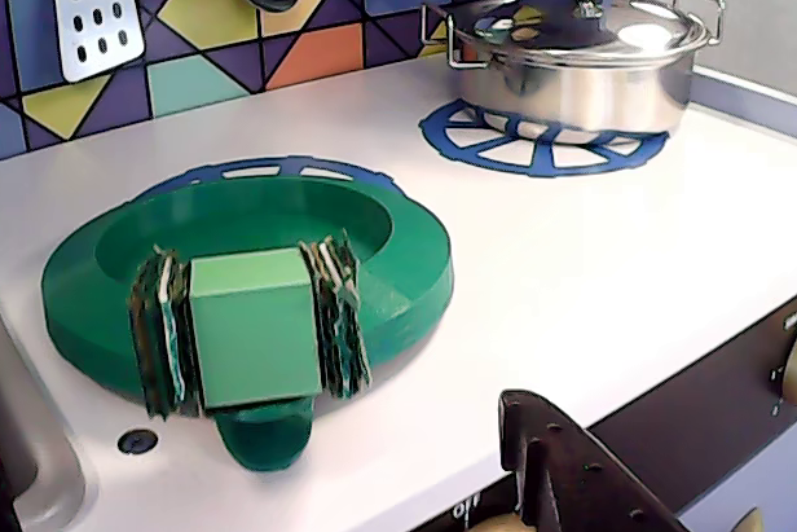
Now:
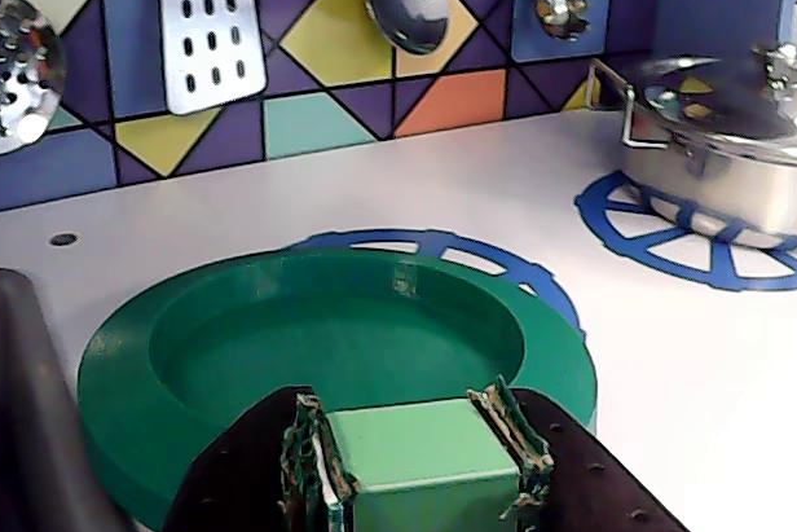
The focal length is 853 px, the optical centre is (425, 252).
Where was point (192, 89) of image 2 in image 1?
[83, 59]
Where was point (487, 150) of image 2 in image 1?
[348, 93]
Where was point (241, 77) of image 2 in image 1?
[124, 44]
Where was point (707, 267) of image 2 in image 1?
[528, 162]
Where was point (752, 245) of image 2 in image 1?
[570, 142]
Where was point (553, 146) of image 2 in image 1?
[407, 85]
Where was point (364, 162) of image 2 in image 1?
[238, 112]
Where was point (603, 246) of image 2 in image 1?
[439, 155]
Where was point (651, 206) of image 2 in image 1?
[485, 121]
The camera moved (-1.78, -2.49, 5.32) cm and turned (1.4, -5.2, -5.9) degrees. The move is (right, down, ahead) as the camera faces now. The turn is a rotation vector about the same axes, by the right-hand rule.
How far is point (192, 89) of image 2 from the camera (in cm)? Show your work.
Match in image 1: (83, 59)
Lens distortion: too large to triangulate
Depth ≈ 28.5 cm
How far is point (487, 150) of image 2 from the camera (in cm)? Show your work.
Match in image 1: (348, 93)
Lens distortion: small
With the camera's turn undone = (348, 93) rotated by (-1.4, 5.2, 5.9) degrees = (441, 112)
Disparity in x = 441 - 487 = -46 px
Pixels from centre = 441 - 425 = 16 px
Depth = (focal length * move right - pixels from centre * move ahead) / disparity = (853 * (-1.78) - 16 * 5.32) / (-46) = (-1518.34 - 85.12) / (-46) = -1603.46 / (-46) = 34.9 cm
